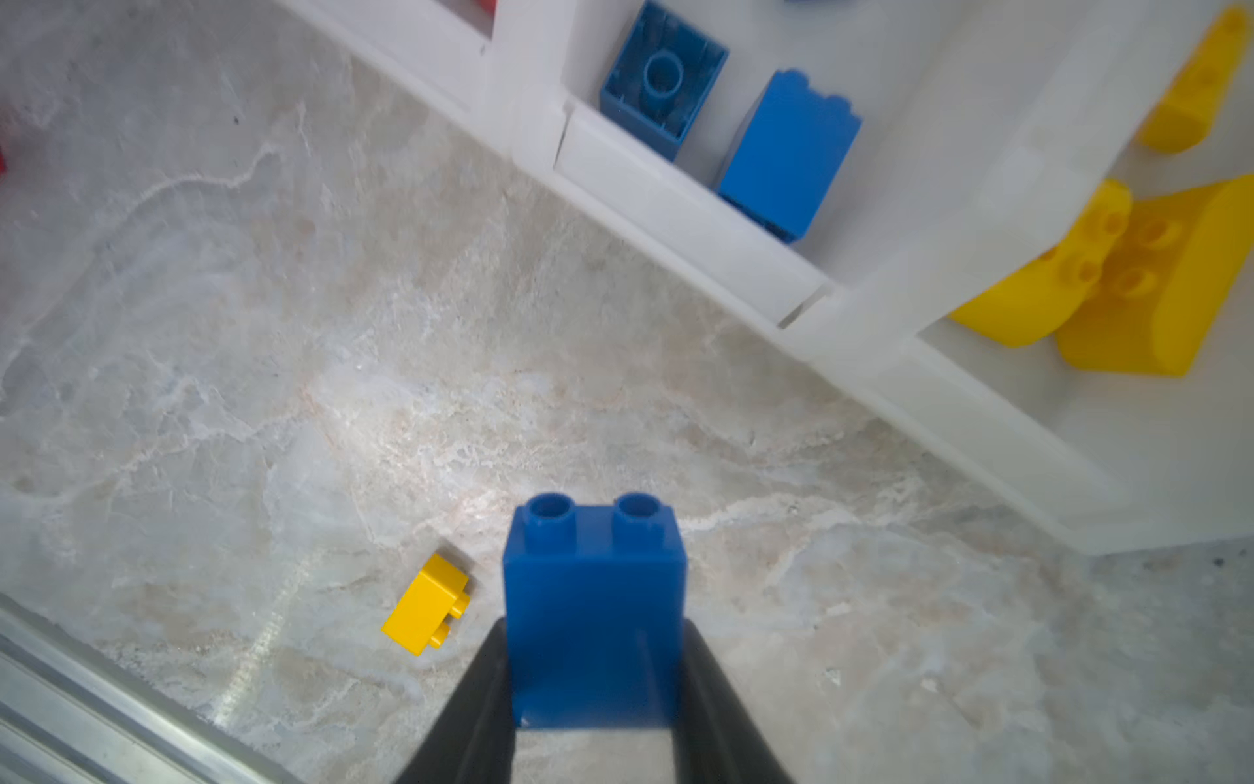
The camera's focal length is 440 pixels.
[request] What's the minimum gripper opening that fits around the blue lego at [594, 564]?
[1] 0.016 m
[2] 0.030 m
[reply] 2
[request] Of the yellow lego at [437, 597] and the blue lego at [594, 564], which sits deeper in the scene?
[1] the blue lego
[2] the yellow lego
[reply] 2
